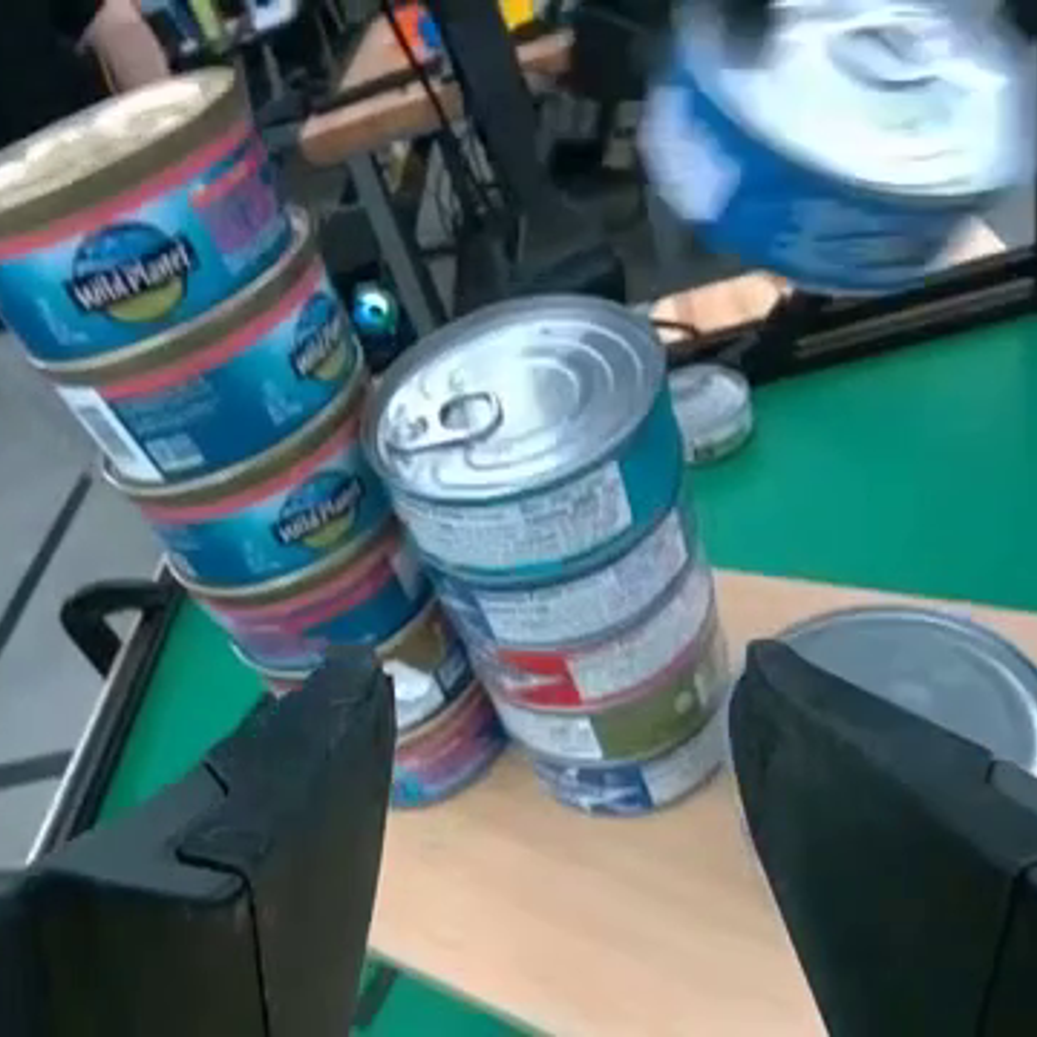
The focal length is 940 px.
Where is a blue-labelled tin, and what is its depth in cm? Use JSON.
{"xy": [197, 398], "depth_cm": 24.3}
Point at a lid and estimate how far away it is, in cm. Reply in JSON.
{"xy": [914, 652], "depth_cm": 26.0}
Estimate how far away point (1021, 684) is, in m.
0.24
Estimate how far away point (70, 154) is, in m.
0.23
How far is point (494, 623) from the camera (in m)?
0.27
